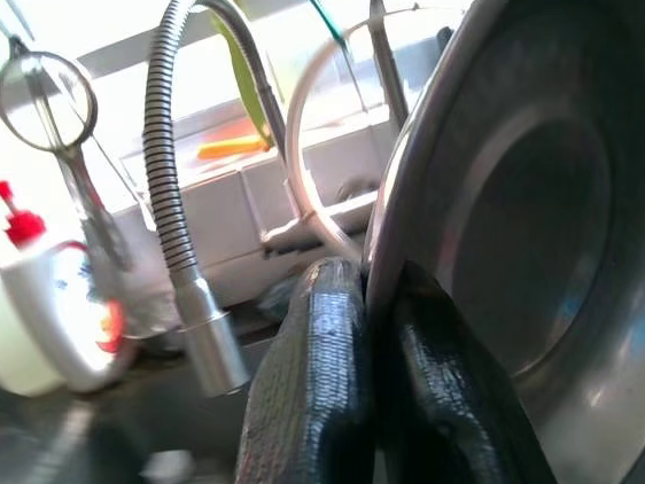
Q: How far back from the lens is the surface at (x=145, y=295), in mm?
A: It's about 449 mm away.
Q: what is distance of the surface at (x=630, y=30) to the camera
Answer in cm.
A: Depth: 13.0 cm.
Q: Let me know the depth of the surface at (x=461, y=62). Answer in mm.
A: Somewhere near 63 mm.
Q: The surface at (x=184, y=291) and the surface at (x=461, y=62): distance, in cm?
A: Approximately 17.3 cm.
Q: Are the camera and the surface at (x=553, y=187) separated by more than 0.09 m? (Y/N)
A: Y.
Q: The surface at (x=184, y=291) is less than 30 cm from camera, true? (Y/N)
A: Y.
